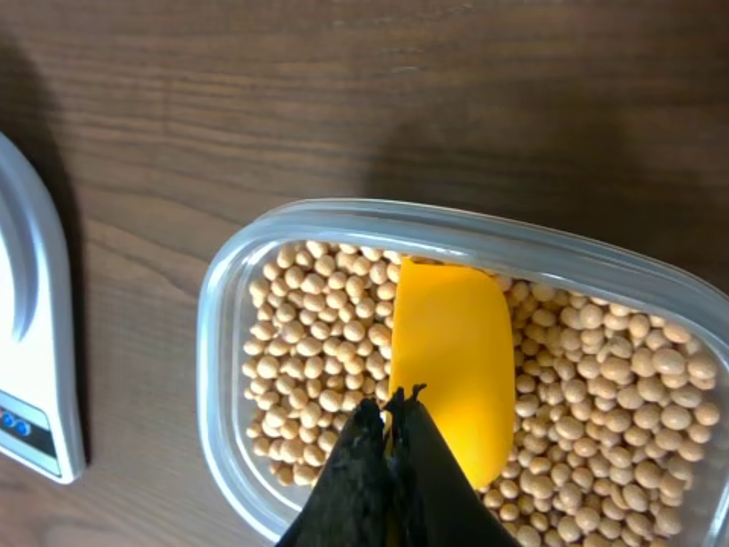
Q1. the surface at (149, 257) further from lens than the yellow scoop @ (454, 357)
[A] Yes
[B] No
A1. [A]

